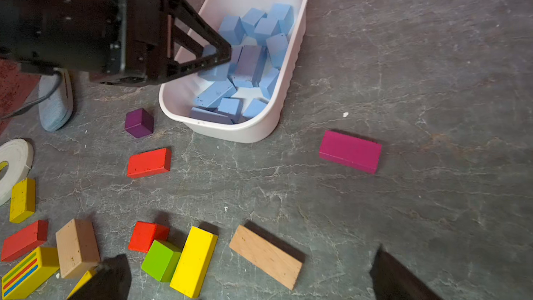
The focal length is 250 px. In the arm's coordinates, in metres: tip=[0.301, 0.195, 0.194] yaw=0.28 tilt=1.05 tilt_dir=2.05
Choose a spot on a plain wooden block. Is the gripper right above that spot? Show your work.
Plain wooden block: at (265, 256)
Going straight down, the gripper lands at: (308, 285)
Error right in the picture ≈ -0.038 m
Error up in the picture ≈ 0.023 m
Picture right, in the arm's axes = (cos(yaw), sin(yaw)) = (cos(0.28), sin(0.28)) = (0.961, 0.276)
Picture up, in the arm's axes = (-sin(yaw), cos(yaw)) = (-0.276, 0.961)
Move = error right × picture right + error up × picture up = -0.038 × (0.961, 0.276) + 0.023 × (-0.276, 0.961) = (-0.043, 0.012) m
New position = tip + move = (0.301, 0.195) + (-0.043, 0.012) = (0.258, 0.207) m
Length of the move = √((-0.043)² + 0.012²) = 0.045 m
Lined up (within 0.02 m)? 0.045 ≥ 0.02, so no
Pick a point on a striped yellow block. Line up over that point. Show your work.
Striped yellow block: at (37, 266)
Going straight down, the gripper lands at: (308, 285)
Error right in the picture ≈ -0.325 m
Error up in the picture ≈ 0.016 m
Picture right, in the arm's axes = (cos(yaw), sin(yaw)) = (cos(0.28), sin(0.28)) = (0.961, 0.276)
Picture up, in the arm's axes = (-sin(yaw), cos(yaw)) = (-0.276, 0.961)
Move = error right × picture right + error up × picture up = -0.325 × (0.961, 0.276) + 0.016 × (-0.276, 0.961) = (-0.317, -0.074) m
New position = tip + move = (0.301, 0.195) + (-0.317, -0.074) = (-0.016, 0.121) m
Length of the move = √((-0.317)² + (-0.074)²) = 0.326 m
Lined up already (within 0.02 m)? 0.326 ≥ 0.02, so no
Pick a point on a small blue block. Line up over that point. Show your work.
Small blue block: at (231, 30)
Going straight down, the gripper lands at: (308, 285)
Error right in the picture ≈ -0.078 m
Error up in the picture ≈ 0.326 m
Picture right, in the arm's axes = (cos(yaw), sin(yaw)) = (cos(0.28), sin(0.28)) = (0.961, 0.276)
Picture up, in the arm's axes = (-sin(yaw), cos(yaw)) = (-0.276, 0.961)
Move = error right × picture right + error up × picture up = -0.078 × (0.961, 0.276) + 0.326 × (-0.276, 0.961) = (-0.165, 0.292) m
New position = tip + move = (0.301, 0.195) + (-0.165, 0.292) = (0.136, 0.487) m
Length of the move = √((-0.165)² + 0.292²) = 0.335 m
Lined up already (within 0.02 m)? 0.335 ≥ 0.02, so no
